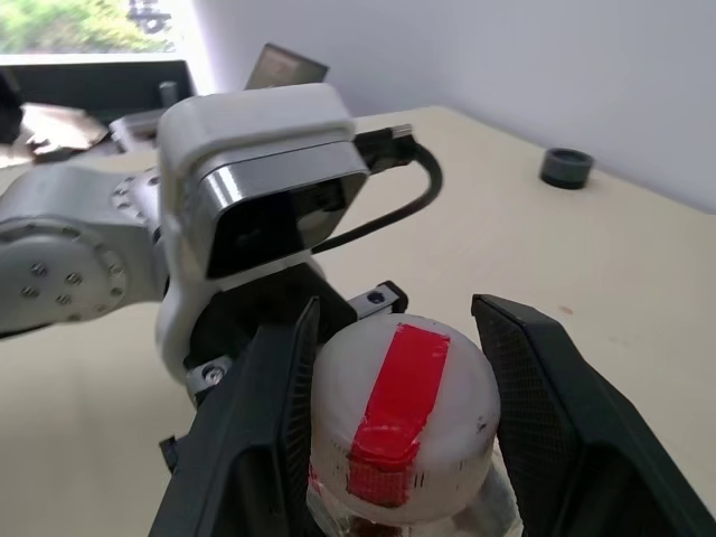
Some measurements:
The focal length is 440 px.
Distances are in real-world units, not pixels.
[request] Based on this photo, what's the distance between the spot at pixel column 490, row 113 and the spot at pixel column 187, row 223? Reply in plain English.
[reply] approx 78.8 centimeters
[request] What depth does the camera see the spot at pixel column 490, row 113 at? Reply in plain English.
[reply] 79.5 centimeters.
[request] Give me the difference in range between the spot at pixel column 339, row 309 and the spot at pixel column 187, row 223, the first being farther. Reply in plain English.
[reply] About 4.0 centimeters further away.
